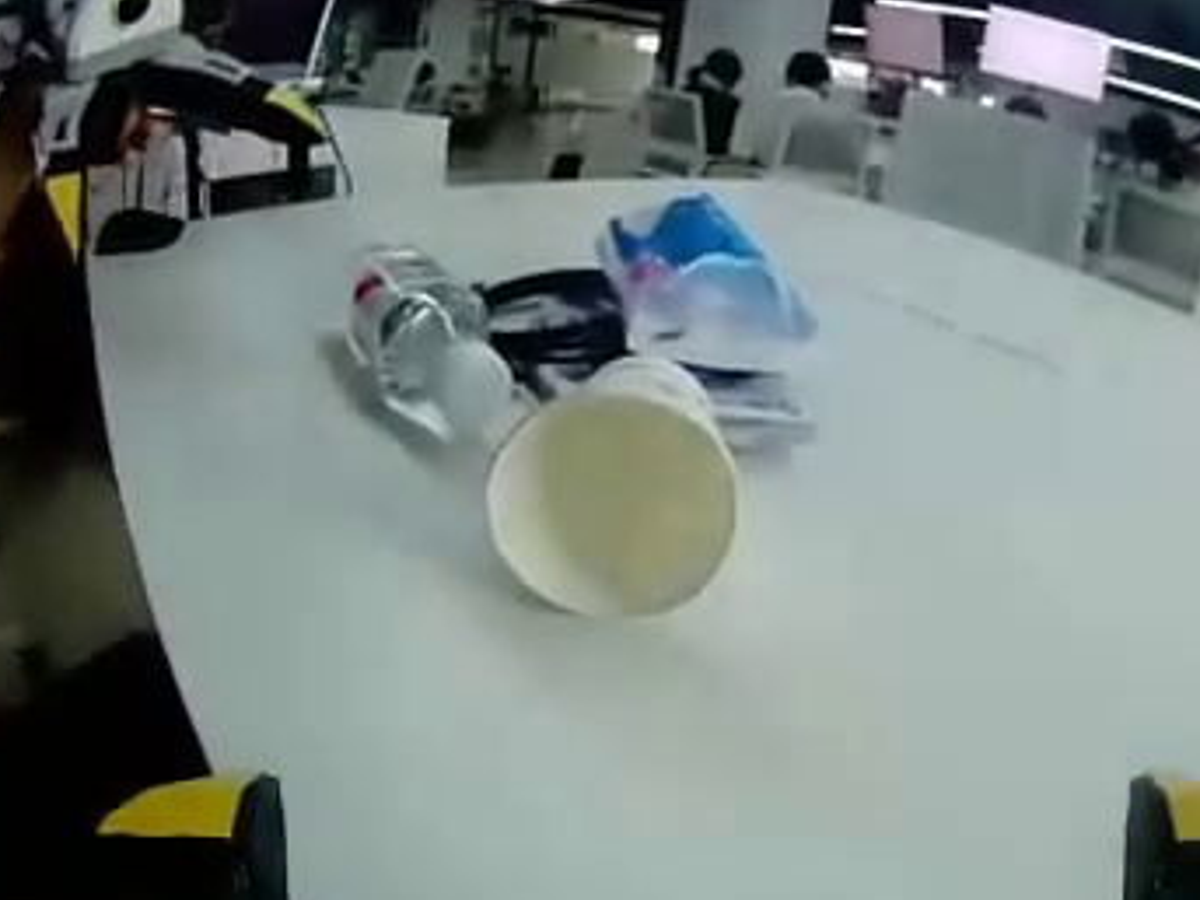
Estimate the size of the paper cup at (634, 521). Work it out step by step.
Real size: about 6.9 cm
Edges: (556, 404), (686, 600)
Size in pixels = sqrt((686 - 556)^2 + (600 - 404)^2) = 235 px
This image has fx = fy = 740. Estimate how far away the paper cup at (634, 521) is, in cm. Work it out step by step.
Depth = focal length * real size / size in pixels = 740 * 6.9 / 235 = 21.7 cm
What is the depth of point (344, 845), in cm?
14.6
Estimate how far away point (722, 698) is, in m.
0.210
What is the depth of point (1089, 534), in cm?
31.9
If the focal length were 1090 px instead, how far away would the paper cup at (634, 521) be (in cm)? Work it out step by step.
Depth = focal length * real size / size in pixels = 1090 * 6.9 / 235 = 32.0 cm
